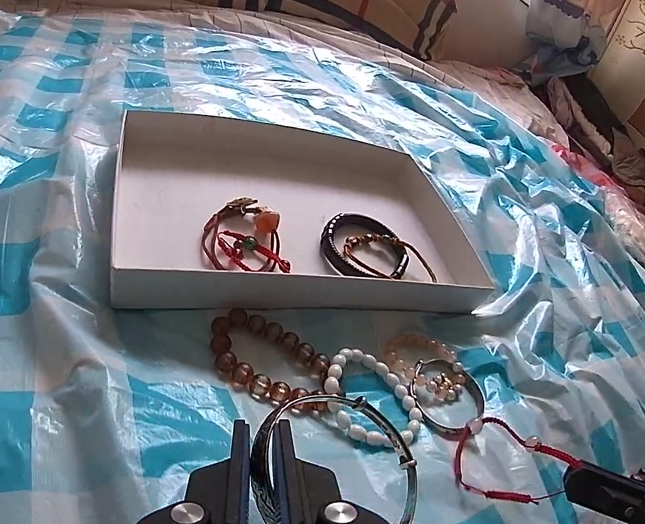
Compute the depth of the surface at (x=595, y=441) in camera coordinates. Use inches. 10.7 in
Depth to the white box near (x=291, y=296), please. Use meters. 0.249 m
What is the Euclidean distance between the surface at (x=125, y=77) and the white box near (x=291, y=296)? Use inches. 15.3 in
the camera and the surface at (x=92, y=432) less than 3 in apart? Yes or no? No
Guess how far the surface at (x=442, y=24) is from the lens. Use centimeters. 108.0 cm
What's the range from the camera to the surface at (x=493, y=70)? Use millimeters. 1250 mm
